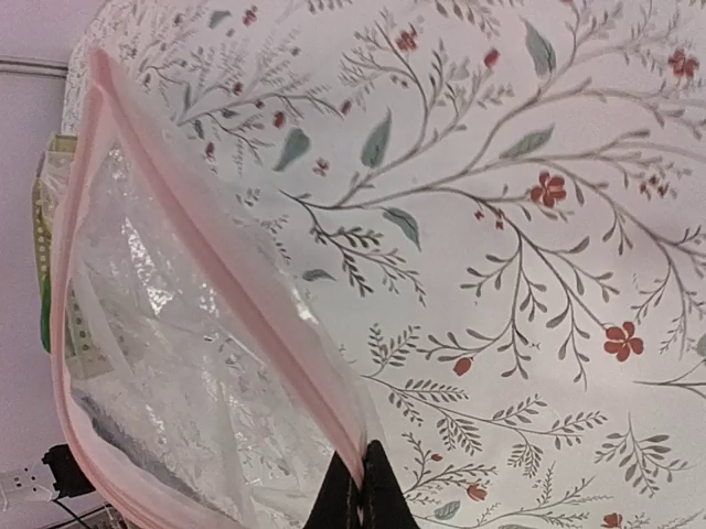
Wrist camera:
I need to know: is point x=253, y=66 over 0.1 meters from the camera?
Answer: Yes
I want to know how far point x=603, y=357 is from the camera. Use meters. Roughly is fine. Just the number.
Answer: 0.14
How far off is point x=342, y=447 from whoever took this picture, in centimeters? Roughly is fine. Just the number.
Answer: 8
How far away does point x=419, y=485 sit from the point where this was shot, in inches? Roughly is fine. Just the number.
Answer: 8
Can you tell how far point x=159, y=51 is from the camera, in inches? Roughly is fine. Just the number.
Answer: 12
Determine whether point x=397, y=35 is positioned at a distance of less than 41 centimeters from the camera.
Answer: Yes
